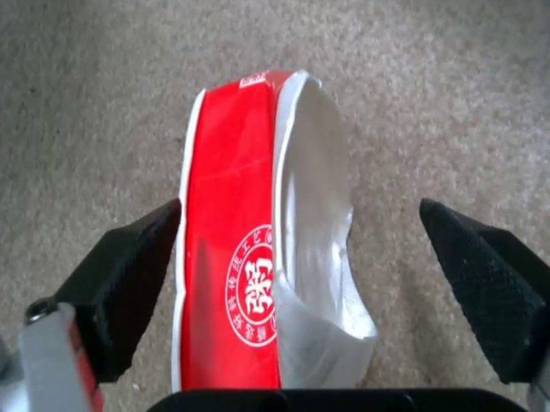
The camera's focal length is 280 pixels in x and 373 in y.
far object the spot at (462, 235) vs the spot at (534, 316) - the spot at (462, 235)
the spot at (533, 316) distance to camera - 6.9 centimeters
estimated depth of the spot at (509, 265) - 7.7 centimeters
